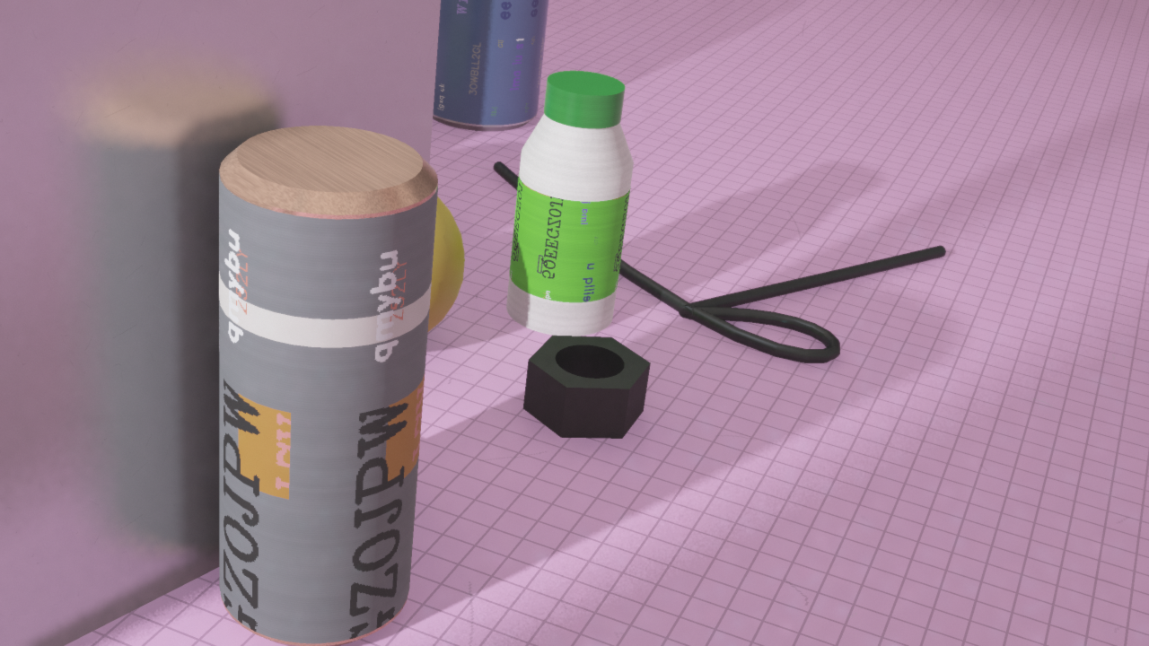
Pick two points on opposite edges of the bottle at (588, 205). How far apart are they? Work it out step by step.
True size ≈ 4.3 cm
Edge pixels: (517, 196), (627, 210)
Apparent size = √((627 - 517)² + (210 - 196)²) = 111 px
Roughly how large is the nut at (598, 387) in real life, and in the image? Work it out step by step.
True size ≈ 4.3 cm
Edge pixels: (525, 385), (647, 389)
Apparent size = √((647 - 525)² + (389 - 385)²) = 122 px
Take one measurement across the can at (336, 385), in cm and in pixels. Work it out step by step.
True size ≈ 5.1 cm
Edge pixels: (219, 385), (423, 385)
Apparent size = 423 - 219 = 204 px
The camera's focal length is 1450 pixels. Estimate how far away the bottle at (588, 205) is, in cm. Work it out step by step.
Depth = focal length × true size / apparent size = 1450 × 4.3 / 111 = 56.2 cm
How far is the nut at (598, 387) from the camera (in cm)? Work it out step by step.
Depth = focal length × true size / apparent size = 1450 × 4.3 / 122 = 51.1 cm
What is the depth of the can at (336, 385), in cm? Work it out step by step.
Depth = focal length × true size / apparent size = 1450 × 5.1 / 204 = 36.2 cm
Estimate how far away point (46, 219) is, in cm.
33.3
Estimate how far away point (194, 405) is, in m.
0.392
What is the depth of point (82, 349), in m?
0.355
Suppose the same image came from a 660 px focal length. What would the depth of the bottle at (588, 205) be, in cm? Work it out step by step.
Depth = focal length × true size / apparent size = 660 × 4.3 / 111 = 25.6 cm
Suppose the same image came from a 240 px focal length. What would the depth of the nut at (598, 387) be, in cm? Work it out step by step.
Depth = focal length × true size / apparent size = 240 × 4.3 / 122 = 8.5 cm
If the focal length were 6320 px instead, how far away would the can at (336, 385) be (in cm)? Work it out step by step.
Depth = focal length × true size / apparent size = 6320 × 5.1 / 204 = 158.0 cm
